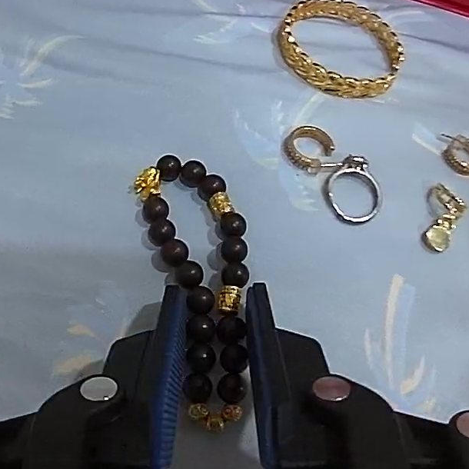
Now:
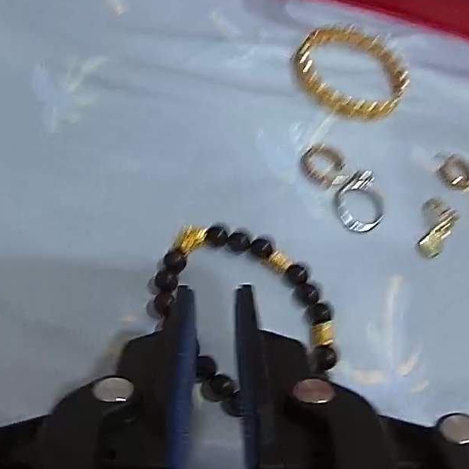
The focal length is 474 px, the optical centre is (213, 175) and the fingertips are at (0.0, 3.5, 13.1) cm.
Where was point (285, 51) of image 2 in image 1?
[267, 25]
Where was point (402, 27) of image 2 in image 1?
[397, 2]
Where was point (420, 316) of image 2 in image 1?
[426, 321]
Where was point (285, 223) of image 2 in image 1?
[267, 215]
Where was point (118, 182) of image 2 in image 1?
[76, 171]
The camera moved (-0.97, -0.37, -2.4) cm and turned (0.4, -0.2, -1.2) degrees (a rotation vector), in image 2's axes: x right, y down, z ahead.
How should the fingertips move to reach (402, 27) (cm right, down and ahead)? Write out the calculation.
Same point in image 1: (397, 2)
Lens distortion: too large to triangulate
Depth ≈ 26.3 cm
Right of the camera ≈ 11.5 cm
Down from the camera ≈ -9.0 cm
From the fingertips = (right, down, depth) - fingertips = (11.5, -9.0, 26.3) - (0.0, 3.5, 13.1) = (11.5, -12.5, 13.2) cm
Would closing now pinch that exact spot? no
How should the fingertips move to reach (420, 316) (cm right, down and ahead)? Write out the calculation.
Same point in image 1: (426, 321)
Lens distortion: large, but it has little effect on this depth
Without the rotation = (426, 321) rotated by (-0.4, 0.2, 1.2) degrees = (425, 329)
Parallax in y = 329 - 316 = 13 px
Pixels from centre = 329 - 175 = 154 px
Depth = (focal length · move down - pixels from centre · move ahead) / parallax = (474 · (-0.37) - 154 · (-2.4)) / 13 = (-175.38 - (-369.6)) / 13 = 194.22 / 13 = 14.9 cm
Right of the camera ≈ 7.3 cm
Down from the camera ≈ 5.0 cm
From the fingertips = (right, down, depth) - fingertips = (7.3, 5.0, 14.9) - (0.0, 3.5, 13.1) = (7.3, 1.5, 1.8) cm
Would closing now pinch that exact spot? no
